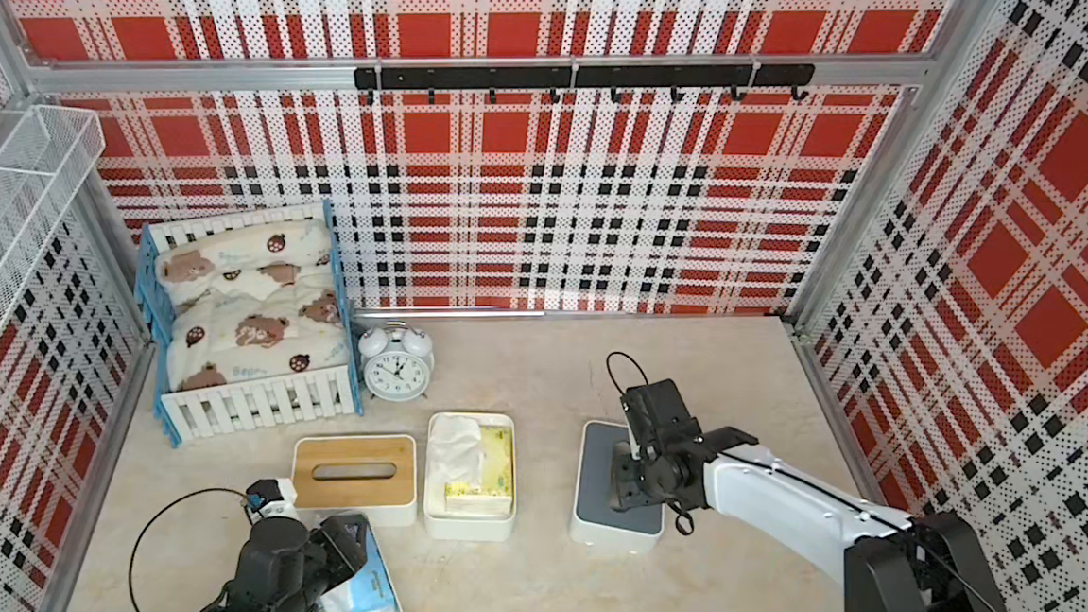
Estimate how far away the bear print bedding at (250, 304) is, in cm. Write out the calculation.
Actual size ≈ 24.0 cm
Opposite edges: (237, 231), (262, 378)
Apparent size = sqrt((262 - 237)^2 + (378 - 231)^2) = 149 px
Focal length ≈ 690 px
Depth = focal length * actual size / apparent size = 690 * 24.0 / 149 = 111.1 cm
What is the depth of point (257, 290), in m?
1.151
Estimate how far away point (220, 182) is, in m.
1.086
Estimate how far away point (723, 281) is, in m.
1.229
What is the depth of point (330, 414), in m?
1.090
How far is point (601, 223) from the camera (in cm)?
114.8
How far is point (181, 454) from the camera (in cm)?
106.3
